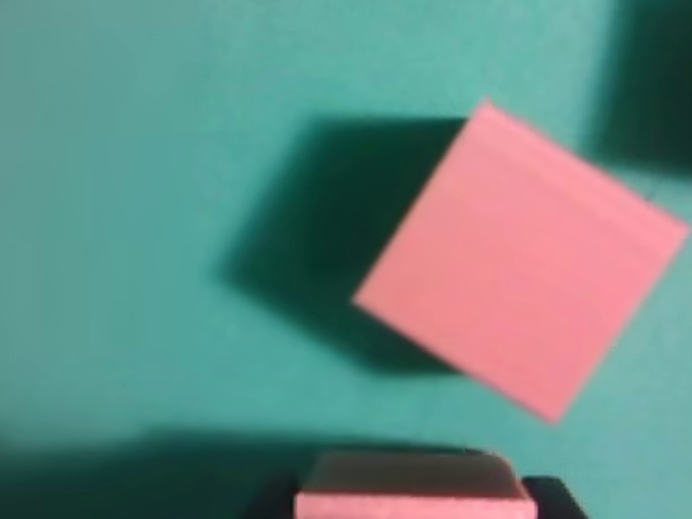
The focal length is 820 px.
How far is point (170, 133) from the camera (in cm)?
13.3
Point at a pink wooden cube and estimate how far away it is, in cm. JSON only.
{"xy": [524, 256], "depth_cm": 10.2}
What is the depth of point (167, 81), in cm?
13.3
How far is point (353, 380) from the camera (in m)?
0.134
